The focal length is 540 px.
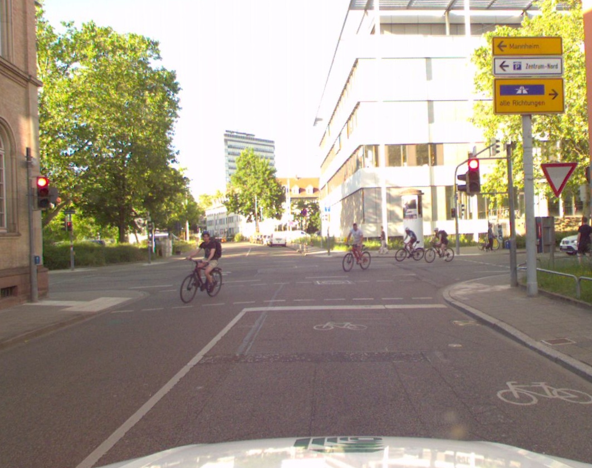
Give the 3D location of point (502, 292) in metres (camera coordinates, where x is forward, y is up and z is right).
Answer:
(12.11, -1.32, 4.80)

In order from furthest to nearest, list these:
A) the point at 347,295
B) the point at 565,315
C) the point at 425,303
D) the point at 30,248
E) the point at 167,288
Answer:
the point at 167,288
the point at 30,248
the point at 347,295
the point at 425,303
the point at 565,315

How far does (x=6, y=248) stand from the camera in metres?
13.8

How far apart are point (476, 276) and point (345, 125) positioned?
42074mm

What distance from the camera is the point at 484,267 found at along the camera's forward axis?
65.8 feet

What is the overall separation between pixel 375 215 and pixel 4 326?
38577 mm

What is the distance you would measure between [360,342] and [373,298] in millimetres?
5039

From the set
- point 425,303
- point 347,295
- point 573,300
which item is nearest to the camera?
point 573,300

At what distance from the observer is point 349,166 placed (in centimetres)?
5672

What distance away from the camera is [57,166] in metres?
33.0

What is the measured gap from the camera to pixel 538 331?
25.5ft

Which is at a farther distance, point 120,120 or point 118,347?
point 120,120

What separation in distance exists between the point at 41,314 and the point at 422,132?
40.1 metres

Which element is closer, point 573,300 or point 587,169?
point 573,300

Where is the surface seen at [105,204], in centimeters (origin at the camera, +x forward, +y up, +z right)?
(4727, 250, -1593)

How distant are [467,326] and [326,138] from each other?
71.8 m

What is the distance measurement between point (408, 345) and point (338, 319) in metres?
2.49

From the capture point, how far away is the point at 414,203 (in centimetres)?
3565

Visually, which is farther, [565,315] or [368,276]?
[368,276]

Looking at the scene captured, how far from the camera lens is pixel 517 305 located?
1018 cm

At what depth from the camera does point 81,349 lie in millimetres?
8478

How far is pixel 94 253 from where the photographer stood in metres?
37.0

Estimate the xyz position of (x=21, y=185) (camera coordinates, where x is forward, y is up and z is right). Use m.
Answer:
(14.69, 1.27, -7.08)
